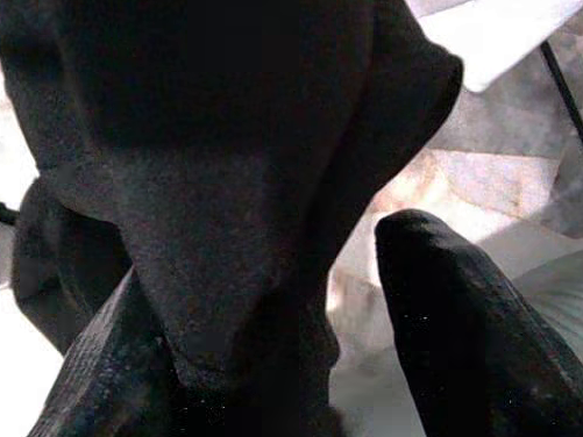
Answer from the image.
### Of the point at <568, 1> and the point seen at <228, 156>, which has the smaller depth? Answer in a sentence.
The nearer one is the point seen at <228, 156>.

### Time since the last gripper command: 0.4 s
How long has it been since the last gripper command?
0.4 seconds

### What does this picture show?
It shows a close-up of dark, folded fabric, with two dark gripper fingers reaching in from the bottom and a pale tiled or patterned floor behind.

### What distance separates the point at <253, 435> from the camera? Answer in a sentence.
It's about 70 millimeters away.

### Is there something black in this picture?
Yes, there is black fabric in the view.

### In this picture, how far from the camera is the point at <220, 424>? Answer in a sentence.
That's 68 millimeters.

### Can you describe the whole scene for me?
A large piece of black, cloth-like material hangs or bunches up across the left and middle of the view. Two dark, pointed finger-like shapes come in from the bottom, one on each side. Behind them is a pale, patchy surface that looks like a floor, with bright white areas near the edges.

